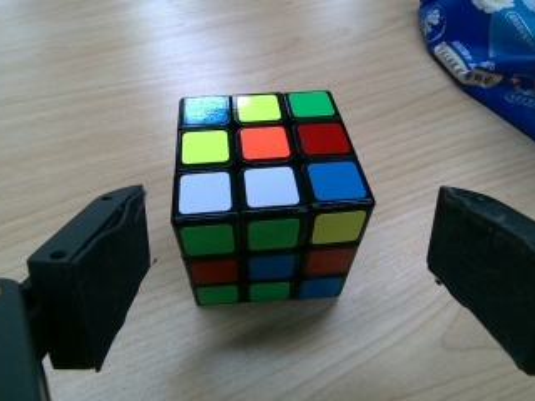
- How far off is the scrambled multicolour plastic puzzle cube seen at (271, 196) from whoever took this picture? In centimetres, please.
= 9.2
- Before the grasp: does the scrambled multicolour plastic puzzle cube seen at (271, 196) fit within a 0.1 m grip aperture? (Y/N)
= Y
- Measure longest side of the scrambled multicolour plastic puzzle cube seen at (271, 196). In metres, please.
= 0.075
